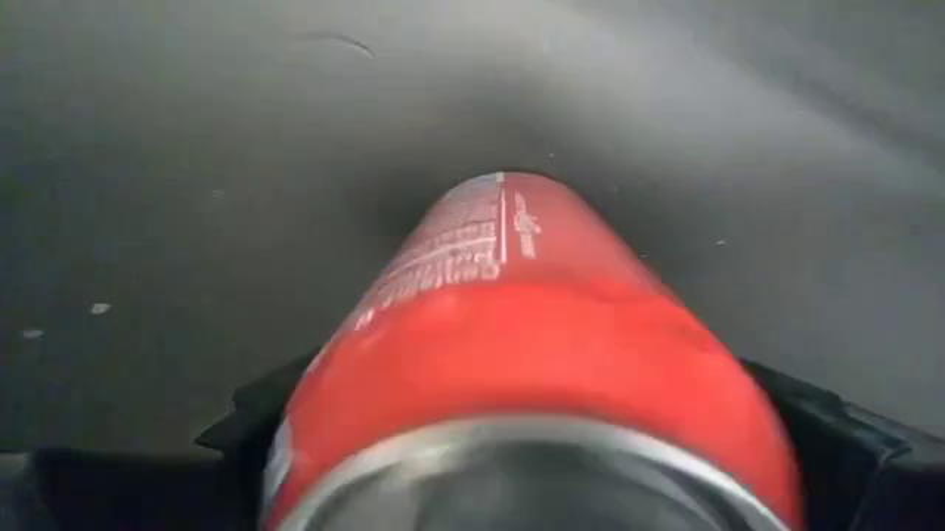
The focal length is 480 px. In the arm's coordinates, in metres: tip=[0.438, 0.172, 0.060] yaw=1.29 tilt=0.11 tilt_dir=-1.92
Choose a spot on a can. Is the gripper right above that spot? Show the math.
Can: pixel (523, 398)
Going straight down, the gripper lands at: (523, 262)
Error right in the image ~ 0.001 m
Error up in the image ~ 0.025 m, ignoring height (the point only appears below the landing spot because of the viewpoint)
Image right, in the arm's axes = (cos(yaw), sin(yaw)) = (cos(1.29), sin(1.29)) = (0.277, 0.961)
Image up, in the arm's axes = (-sin(yaw), cos(yaw)) = (-0.961, 0.277)
Move = error right * image right + error up * image up = 0.001 * (0.277, 0.961) + 0.025 * (-0.961, 0.277) = (-0.024, 0.008) m
New position = tip + move = (0.438, 0.172) + (-0.024, 0.008) = (0.414, 0.180) m
Distance to move = sqrt((-0.024)**2 + 0.008**2) = 0.025 m
Lined up (within 0.02 m)? 0.025 >= 0.02, so no
